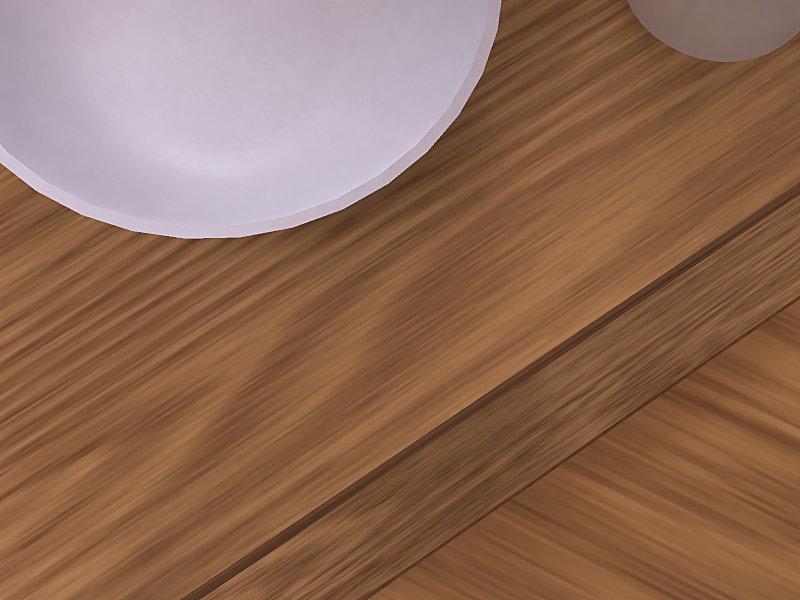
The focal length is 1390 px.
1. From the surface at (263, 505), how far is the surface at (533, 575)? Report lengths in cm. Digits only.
31.7
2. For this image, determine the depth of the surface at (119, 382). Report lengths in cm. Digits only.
34.5
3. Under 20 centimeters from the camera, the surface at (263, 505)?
No.
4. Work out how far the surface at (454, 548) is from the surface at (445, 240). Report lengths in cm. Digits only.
30.2
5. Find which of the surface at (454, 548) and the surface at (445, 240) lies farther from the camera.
surface at (454, 548)
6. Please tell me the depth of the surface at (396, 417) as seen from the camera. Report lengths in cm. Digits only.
34.4
